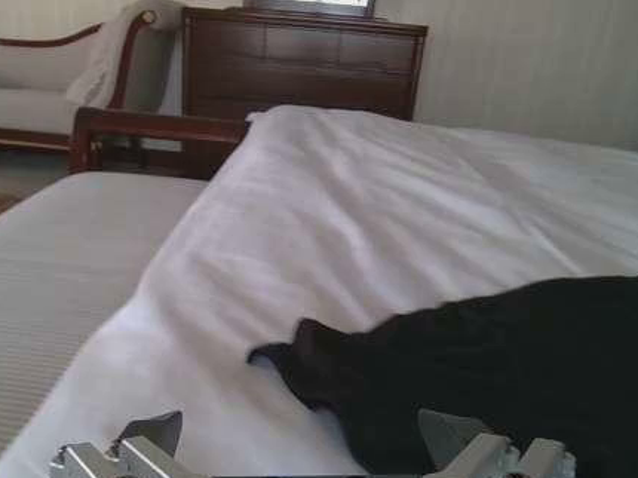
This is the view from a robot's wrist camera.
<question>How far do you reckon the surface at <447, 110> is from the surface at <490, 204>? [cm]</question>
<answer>276.4 centimetres</answer>
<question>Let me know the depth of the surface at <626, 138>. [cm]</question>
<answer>343.6 centimetres</answer>
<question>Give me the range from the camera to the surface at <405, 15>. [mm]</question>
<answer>3243 millimetres</answer>
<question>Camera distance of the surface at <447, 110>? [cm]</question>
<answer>339.3 centimetres</answer>
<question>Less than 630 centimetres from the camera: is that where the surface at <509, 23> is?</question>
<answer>Yes</answer>
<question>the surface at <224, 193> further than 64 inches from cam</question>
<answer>No</answer>
